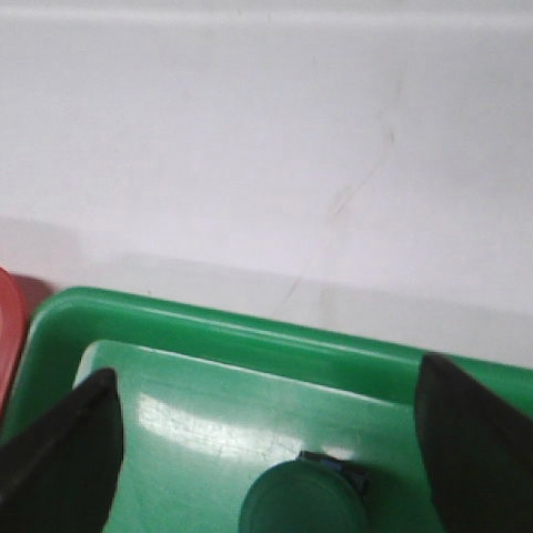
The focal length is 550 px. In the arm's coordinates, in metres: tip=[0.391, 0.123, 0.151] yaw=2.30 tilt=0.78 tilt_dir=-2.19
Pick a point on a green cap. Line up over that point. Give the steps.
Green cap: at (301, 496)
Where the gripper would land: (340, 443)
Error right in the picture ~ -0.005 m
Error up in the picture ~ -0.019 m
Picture right, in the arm's axes = (cos(yaw), sin(yaw)) = (cos(2.30), sin(2.30)) = (-0.666, 0.746)
Picture up, in the arm's axes = (-sin(yaw), cos(yaw)) = (-0.746, -0.666)
Move = error right * picture right + error up * picture up = -0.005 * (-0.666, 0.746) + (-0.019) * (-0.746, -0.666) = (0.018, 0.009) m
New position = tip + move = (0.391, 0.123) + (0.018, 0.009) = (0.409, 0.132) m
Distance to move = sqrt(0.018**2 + 0.009**2) = 0.02012 m
Lined up to begin with (within 0.02 m)? 0.02012 >= 0.02, so no
